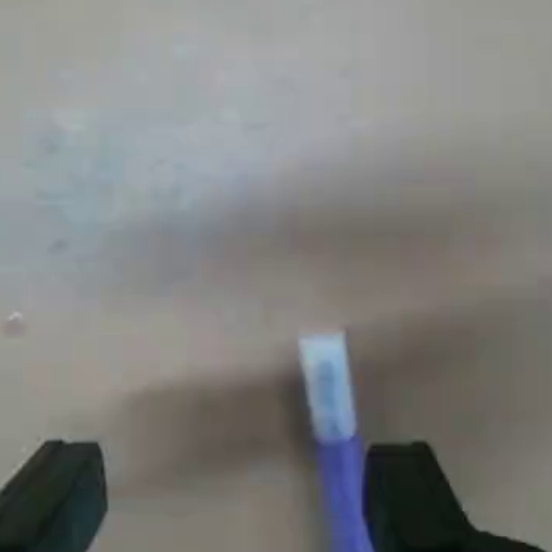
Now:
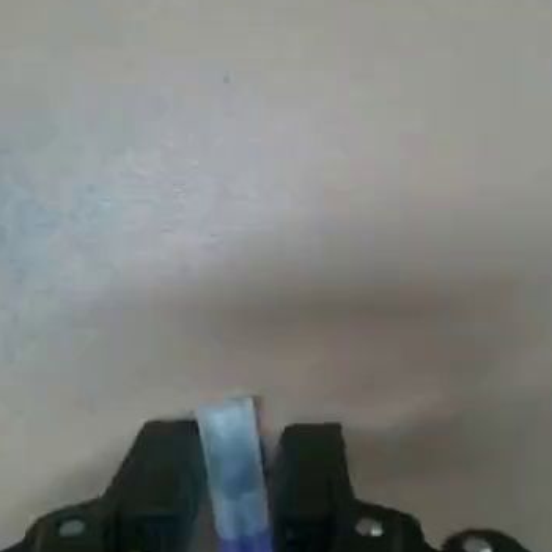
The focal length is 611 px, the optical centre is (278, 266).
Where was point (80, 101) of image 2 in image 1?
[222, 78]
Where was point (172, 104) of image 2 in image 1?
[298, 85]
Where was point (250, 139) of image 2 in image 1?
[361, 118]
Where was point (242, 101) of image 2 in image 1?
[356, 86]
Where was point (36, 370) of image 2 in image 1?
[178, 294]
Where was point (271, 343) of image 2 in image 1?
[366, 283]
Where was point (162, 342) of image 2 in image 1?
[280, 277]
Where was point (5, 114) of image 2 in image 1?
[159, 85]
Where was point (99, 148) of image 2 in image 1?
[236, 119]
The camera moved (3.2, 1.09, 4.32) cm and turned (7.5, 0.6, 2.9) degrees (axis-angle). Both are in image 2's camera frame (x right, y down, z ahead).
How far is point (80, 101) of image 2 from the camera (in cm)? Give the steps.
Same point in image 1: (222, 78)
Lens distortion: small
With the camera's turn undone = (222, 78) rotated by (-7.5, -0.6, -2.9) degrees = (210, 166)
Parallax in x = 210 − 80 = 130 px
Pixels from centre = 210 − 278 = -68 px
Depth = (focal length × move right − pixels from centre × move ahead) / parallax = (611 × 3.2 − (-68) × 4.32) / 130 = (1955.2 − (-293.76)) / 130 = 2248.96 / 130 = 17.3 cm
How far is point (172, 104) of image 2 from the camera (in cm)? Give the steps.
Same point in image 1: (298, 85)
Lens distortion: small
With the camera's turn undone = (298, 85) rotated by (-7.5, -0.6, -2.9) degrees = (284, 169)
Parallax in x = 284 − 172 = 112 px
Pixels from centre = 284 − 278 = 6 px
Depth = (focal length × move right − pixels from centre × move ahead) / parallax = (611 × 3.2 − 6 × 4.32) / 112 = (1955.2 − 25.92) / 112 = 1929.28 / 112 = 17.2 cm
